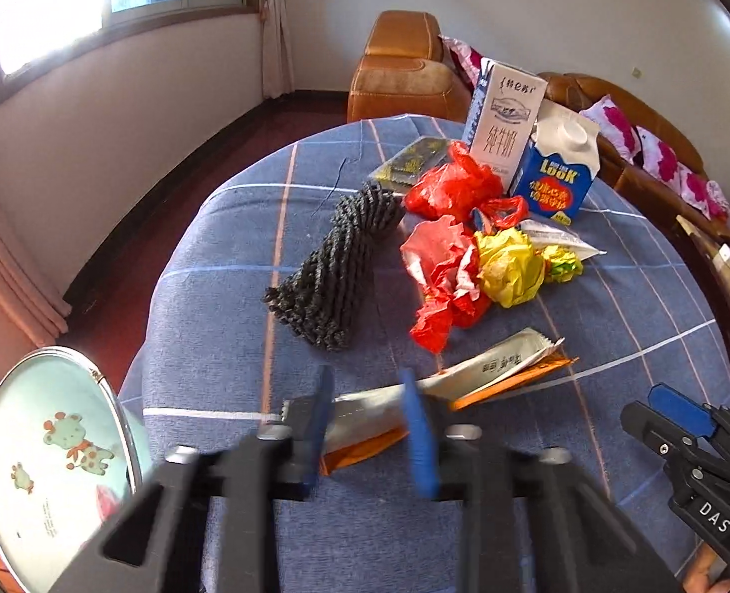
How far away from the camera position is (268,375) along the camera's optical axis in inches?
5.67

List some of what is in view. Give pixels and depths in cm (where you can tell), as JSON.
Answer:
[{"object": "crumpled red wrapper", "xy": [442, 281], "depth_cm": 15.0}, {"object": "black ridged mesh sleeve", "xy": [337, 266]}, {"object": "red plastic bag", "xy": [452, 186], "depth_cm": 21.0}, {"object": "brown leather sofa", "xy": [402, 66], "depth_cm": 85.8}, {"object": "pale blue trash bin", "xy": [53, 460]}, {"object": "taller white carton", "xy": [507, 116], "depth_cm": 22.1}]

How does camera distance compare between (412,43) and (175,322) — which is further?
(412,43)

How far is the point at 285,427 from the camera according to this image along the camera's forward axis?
8.0 centimetres

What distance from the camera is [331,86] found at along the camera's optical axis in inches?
81.74

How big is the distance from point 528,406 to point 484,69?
269 millimetres

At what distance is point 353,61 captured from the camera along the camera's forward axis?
1.89 metres

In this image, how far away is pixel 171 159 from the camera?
122.4cm

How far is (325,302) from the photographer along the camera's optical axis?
0.481ft

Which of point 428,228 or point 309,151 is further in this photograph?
point 309,151

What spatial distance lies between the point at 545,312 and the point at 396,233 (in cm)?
12.4

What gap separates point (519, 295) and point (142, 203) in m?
1.51

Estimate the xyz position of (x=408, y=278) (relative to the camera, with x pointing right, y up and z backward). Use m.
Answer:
(0.028, 0.012, -0.199)

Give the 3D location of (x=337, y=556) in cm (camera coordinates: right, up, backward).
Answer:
(-1.2, -10.6, -9.2)

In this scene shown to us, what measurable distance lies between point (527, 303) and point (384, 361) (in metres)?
0.11

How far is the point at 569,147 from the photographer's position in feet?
0.69

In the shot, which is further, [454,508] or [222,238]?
[222,238]

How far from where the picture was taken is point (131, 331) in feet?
2.67
